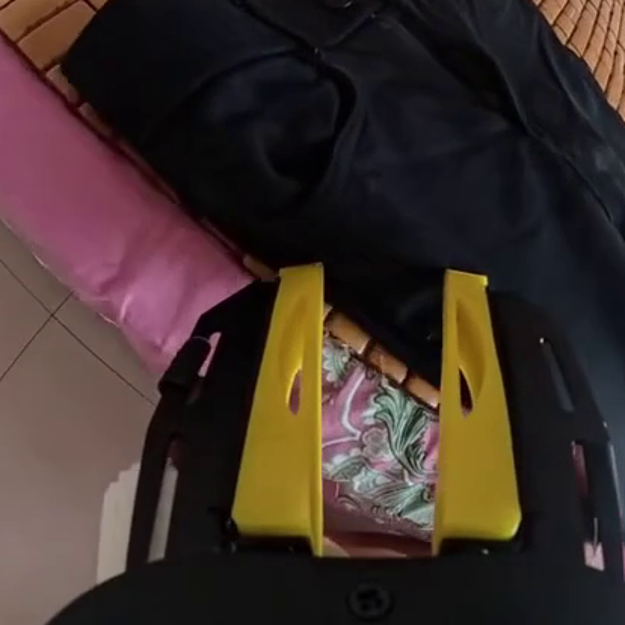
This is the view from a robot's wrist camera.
Q1. How far does the spot at x=70, y=190 lie from the point of view of this shot in cm? Answer in JSON.
A1. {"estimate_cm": 17.7}

Q2. Say whether the spot at x=506, y=240 sits closer to the lens than the spot at x=65, y=577 does. Answer in JSON.
A2. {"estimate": true}

Q3. What's the depth of the spot at x=70, y=267 in this frame in cm? Answer in JSON.
A3. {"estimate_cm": 19.4}

Q4. At what distance from the camera does the spot at x=399, y=449 appear in cm? Answer in JSON.
A4. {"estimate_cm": 22.6}

Q5. In this picture, how far from the camera is the spot at x=563, y=584 in cm? Answer in JSON.
A5. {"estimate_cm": 4.6}

Q6. How far is the spot at x=429, y=174 from me, looking through this camera in cm? Answer in JSON.
A6. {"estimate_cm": 19.8}

